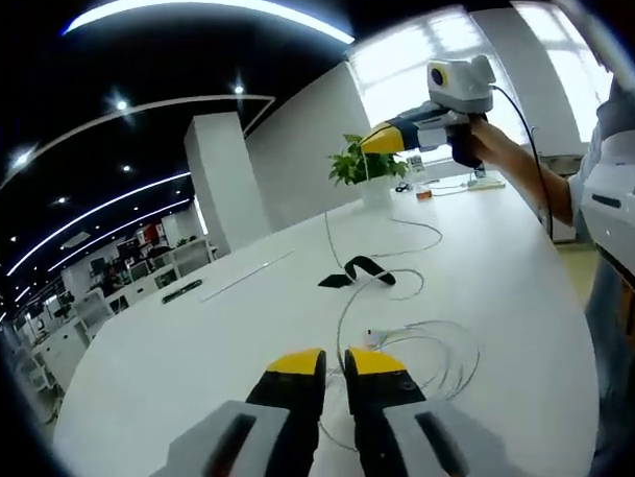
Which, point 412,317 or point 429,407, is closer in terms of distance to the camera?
point 429,407

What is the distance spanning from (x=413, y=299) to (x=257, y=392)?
16.8 centimetres

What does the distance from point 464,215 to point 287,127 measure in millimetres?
3274

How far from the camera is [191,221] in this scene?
4.879m

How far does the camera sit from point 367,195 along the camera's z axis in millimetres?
985

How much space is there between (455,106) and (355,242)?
33.2 centimetres

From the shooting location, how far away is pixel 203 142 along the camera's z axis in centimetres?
247.0

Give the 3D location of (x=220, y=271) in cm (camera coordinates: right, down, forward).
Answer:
(-31.5, 10.4, 66.1)

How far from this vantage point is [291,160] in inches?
128.70

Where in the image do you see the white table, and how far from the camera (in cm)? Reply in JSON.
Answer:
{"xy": [174, 371], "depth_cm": 17.3}

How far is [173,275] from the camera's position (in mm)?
2063

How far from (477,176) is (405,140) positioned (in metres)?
1.057

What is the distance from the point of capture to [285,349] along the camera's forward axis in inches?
6.93

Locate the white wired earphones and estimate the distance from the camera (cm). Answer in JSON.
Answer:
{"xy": [435, 346], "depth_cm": 11.9}

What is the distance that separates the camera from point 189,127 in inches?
98.96

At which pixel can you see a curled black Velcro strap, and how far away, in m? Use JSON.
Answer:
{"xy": [350, 270], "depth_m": 0.278}

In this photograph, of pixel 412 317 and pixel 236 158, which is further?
pixel 236 158

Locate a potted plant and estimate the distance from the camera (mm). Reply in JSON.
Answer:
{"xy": [358, 167], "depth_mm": 944}

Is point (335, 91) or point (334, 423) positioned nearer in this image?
point (334, 423)

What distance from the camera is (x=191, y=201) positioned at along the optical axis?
4904 mm

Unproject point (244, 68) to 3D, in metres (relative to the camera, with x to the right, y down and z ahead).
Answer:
(-0.955, -2.147, 2.066)
